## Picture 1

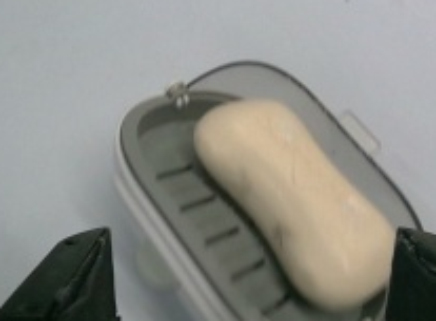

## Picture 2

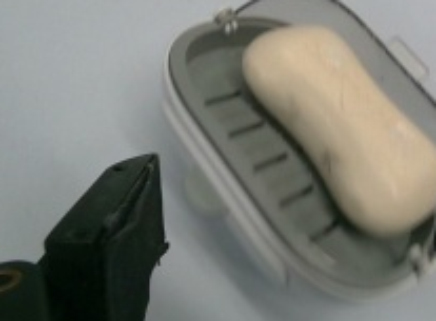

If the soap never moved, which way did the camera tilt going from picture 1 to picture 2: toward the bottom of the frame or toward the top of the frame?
Toward the bottom of the frame
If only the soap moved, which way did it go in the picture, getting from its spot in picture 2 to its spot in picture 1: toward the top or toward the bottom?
Toward the bottom
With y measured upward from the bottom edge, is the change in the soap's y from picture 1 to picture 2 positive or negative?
Positive
